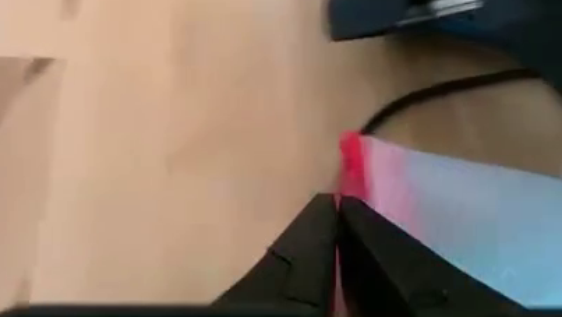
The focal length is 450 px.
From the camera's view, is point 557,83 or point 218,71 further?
point 218,71

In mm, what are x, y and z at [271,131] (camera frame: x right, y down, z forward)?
(-4, -11, 191)

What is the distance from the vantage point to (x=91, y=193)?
0.171 m

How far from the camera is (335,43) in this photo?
21.4cm

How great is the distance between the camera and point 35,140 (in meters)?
0.176

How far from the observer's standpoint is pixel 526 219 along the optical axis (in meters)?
0.161

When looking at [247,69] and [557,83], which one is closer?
[557,83]

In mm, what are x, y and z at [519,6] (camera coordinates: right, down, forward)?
(75, -48, 136)

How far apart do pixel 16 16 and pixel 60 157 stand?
0.073m

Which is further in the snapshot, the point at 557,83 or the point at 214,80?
the point at 214,80

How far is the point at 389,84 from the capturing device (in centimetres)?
20.8

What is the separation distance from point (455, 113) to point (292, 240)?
0.497 ft

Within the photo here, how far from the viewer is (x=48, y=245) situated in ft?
0.531

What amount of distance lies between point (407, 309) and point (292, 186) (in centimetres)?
12.3

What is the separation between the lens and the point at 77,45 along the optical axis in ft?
0.641

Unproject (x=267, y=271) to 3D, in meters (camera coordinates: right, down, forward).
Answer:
(-0.002, 0.017, 0.068)

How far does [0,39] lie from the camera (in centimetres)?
19.2

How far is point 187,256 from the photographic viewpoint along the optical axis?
167 millimetres

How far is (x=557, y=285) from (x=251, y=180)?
0.117m

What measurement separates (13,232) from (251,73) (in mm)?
111
